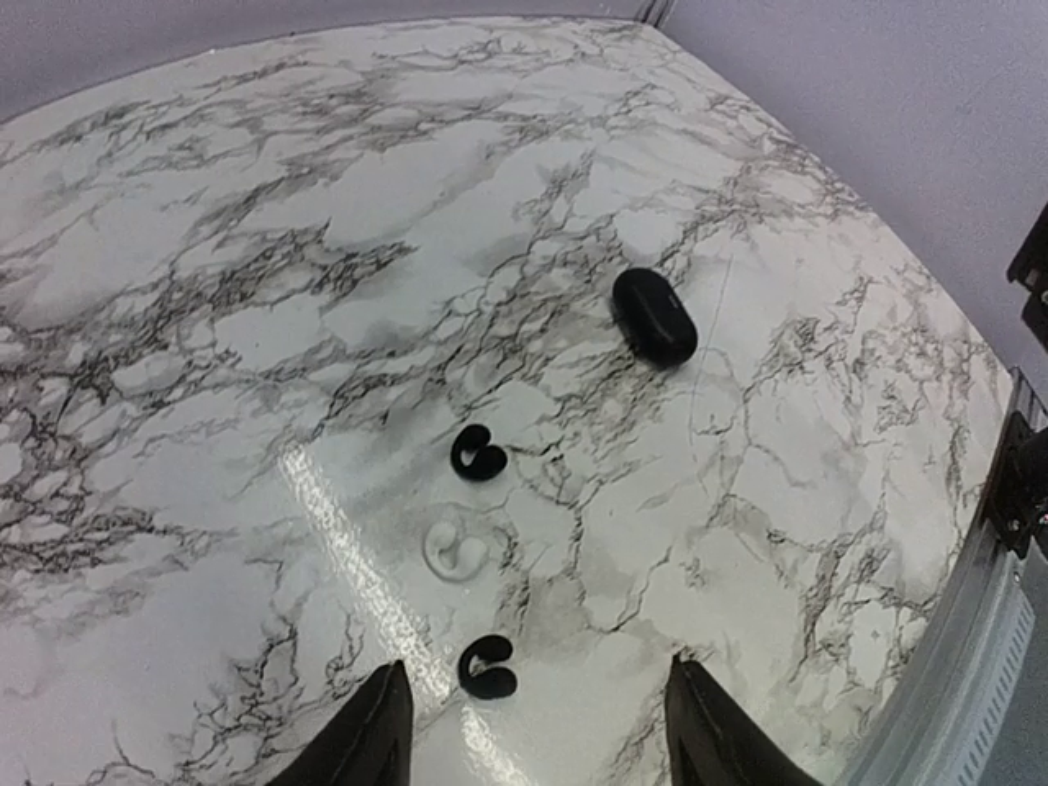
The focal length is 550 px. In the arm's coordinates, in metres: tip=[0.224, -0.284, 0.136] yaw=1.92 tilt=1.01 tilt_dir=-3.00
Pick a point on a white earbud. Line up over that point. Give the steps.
White earbud: pixel (456, 557)
Going straight down, the gripper lands at: (442, 697)
Offset right in the picture ≈ 0.004 m
Offset up in the picture ≈ 0.059 m
Picture right, in the arm's axes = (cos(yaw), sin(yaw)) = (cos(1.92), sin(1.92)) = (-0.342, 0.940)
Picture up, in the arm's axes = (-sin(yaw), cos(yaw)) = (-0.940, -0.342)
Move = offset right × picture right + offset up × picture up = 0.004 × (-0.342, 0.940) + 0.059 × (-0.940, -0.342) = (-0.057, -0.016) m
New position = tip + move = (0.224, -0.284) + (-0.057, -0.016) = (0.167, -0.300) m
Distance to move = √((-0.057)² + (-0.016)²) = 0.059 m
Lined up before the move (within 0.02 m)? 0.059 ≥ 0.02, so no
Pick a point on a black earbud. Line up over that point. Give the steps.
Black earbud: pixel (493, 683)
Going straight down, the gripper lands at: (442, 697)
Offset right in the picture ≈ 0.019 m
Offset up in the picture ≈ 0.006 m
Picture right, in the arm's axes = (cos(yaw), sin(yaw)) = (cos(1.92), sin(1.92)) = (-0.342, 0.940)
Picture up, in the arm's axes = (-sin(yaw), cos(yaw)) = (-0.940, -0.342)
Move = offset right × picture right + offset up × picture up = 0.019 × (-0.342, 0.940) + 0.006 × (-0.940, -0.342) = (-0.012, 0.016) m
New position = tip + move = (0.224, -0.284) + (-0.012, 0.016) = (0.212, -0.268) m
Distance to move = √((-0.012)² + 0.016²) = 0.02000 m
Lined up before the move (within 0.02 m)? 0.02000 ≥ 0.02, so no
